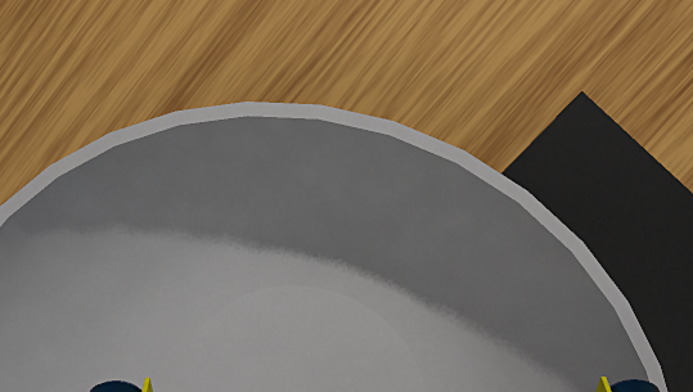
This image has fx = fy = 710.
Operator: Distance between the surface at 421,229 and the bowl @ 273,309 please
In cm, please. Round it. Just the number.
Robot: 5
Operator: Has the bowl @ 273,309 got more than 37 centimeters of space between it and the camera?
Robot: no
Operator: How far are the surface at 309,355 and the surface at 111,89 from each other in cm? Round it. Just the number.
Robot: 9
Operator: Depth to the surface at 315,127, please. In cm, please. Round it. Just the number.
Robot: 15
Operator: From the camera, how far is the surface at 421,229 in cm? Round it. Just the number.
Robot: 18
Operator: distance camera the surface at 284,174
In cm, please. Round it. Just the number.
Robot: 17
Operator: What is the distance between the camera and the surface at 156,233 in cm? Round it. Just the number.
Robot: 18
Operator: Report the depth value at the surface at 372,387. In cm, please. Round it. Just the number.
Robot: 20
